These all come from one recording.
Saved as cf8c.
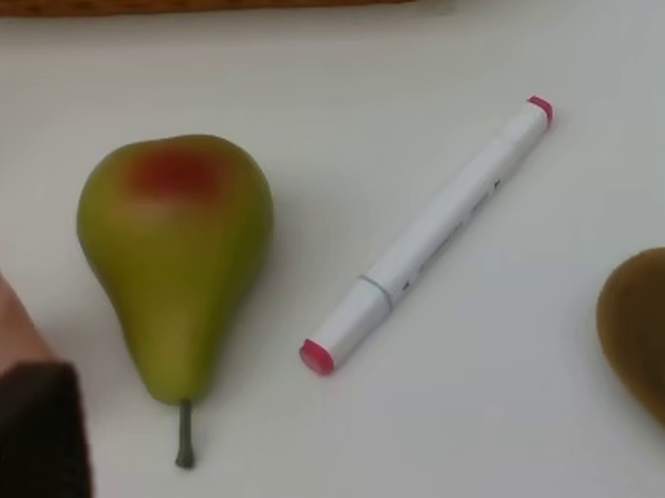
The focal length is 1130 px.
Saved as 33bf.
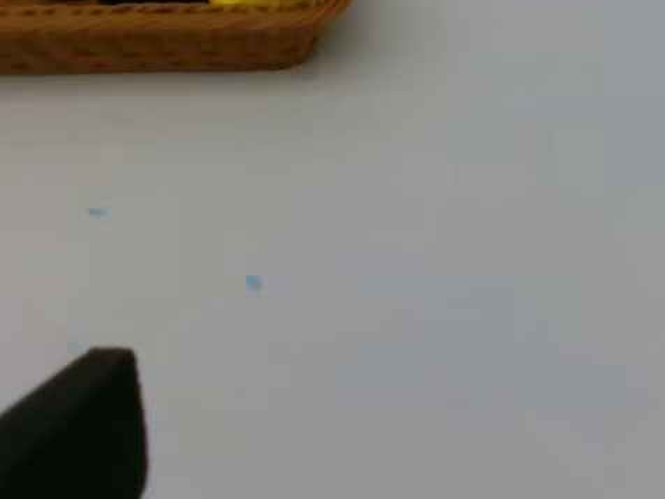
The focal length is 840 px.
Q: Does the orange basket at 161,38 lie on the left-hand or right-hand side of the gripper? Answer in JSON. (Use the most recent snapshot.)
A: {"estimate": "left"}
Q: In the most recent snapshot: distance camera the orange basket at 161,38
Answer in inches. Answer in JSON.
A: {"estimate_in": 19.6}
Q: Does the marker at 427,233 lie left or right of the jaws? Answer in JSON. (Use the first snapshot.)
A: {"estimate": "left"}
